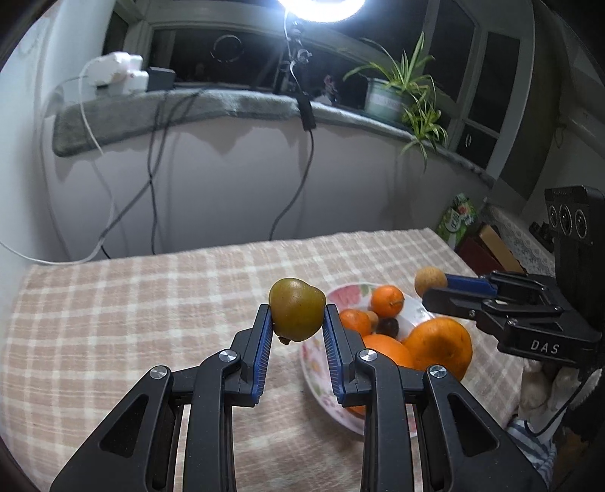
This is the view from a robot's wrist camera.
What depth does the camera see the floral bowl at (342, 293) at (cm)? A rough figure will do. In this image, the depth of the floral bowl at (342, 293) is roughly 25 cm.
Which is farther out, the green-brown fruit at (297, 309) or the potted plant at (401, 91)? As for the green-brown fruit at (297, 309) and the potted plant at (401, 91), the farther away is the potted plant.
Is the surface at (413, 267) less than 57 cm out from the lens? yes
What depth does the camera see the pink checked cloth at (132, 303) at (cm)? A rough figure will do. The estimated depth of the pink checked cloth at (132, 303) from the camera is 20 cm.
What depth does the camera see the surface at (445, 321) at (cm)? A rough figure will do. The distance from the camera to the surface at (445, 321) is 17 cm.
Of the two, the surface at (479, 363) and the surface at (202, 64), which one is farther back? Between the surface at (479, 363) and the surface at (202, 64), the greater distance from the camera belongs to the surface at (202, 64).
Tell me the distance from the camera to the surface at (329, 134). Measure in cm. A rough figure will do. The camera sees the surface at (329, 134) at a depth of 41 cm.
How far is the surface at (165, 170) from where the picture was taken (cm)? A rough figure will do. The range from the camera to the surface at (165, 170) is 33 cm.
